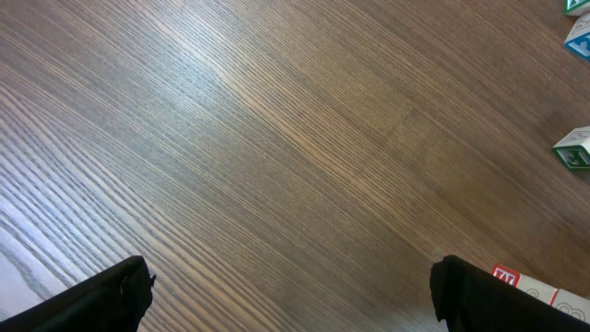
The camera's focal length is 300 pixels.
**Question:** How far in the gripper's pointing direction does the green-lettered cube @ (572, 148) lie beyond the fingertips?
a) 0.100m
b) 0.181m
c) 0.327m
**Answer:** b

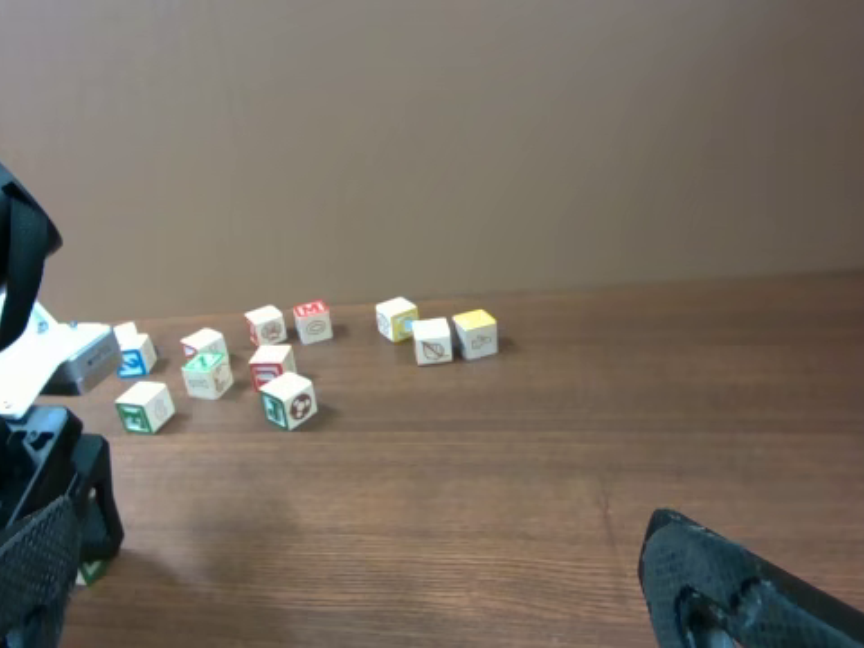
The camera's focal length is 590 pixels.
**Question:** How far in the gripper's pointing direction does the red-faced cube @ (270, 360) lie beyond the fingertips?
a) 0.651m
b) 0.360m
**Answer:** b

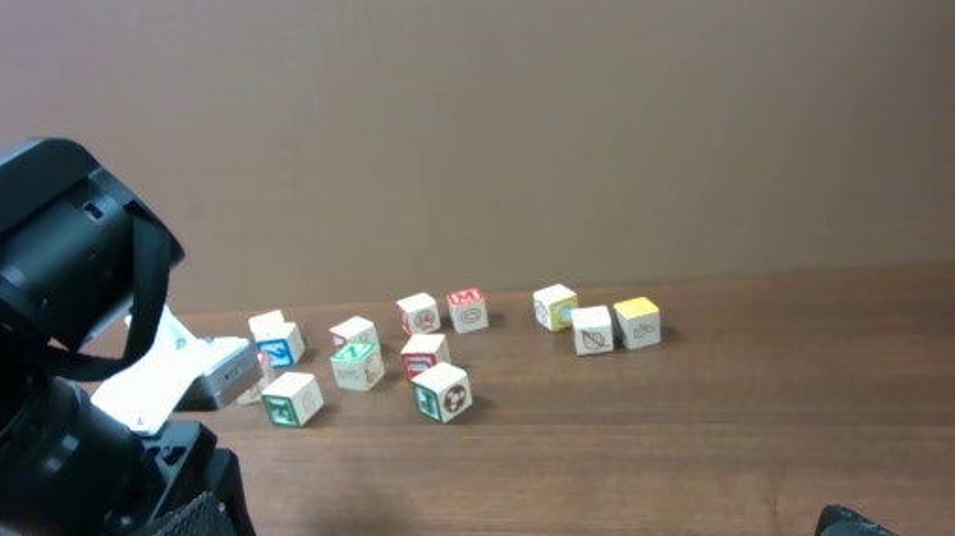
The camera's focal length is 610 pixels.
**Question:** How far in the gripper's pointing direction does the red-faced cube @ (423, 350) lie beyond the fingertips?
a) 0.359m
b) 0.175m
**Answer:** a

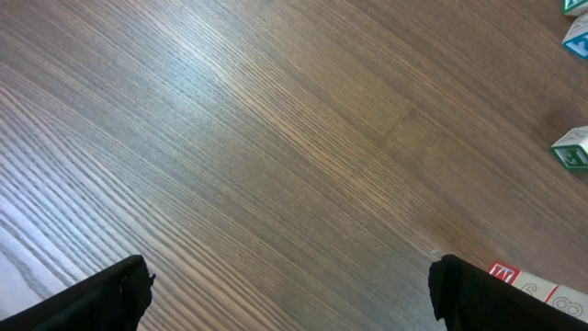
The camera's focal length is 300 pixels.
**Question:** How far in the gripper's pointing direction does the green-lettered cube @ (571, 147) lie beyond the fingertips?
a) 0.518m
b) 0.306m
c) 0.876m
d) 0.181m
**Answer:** d

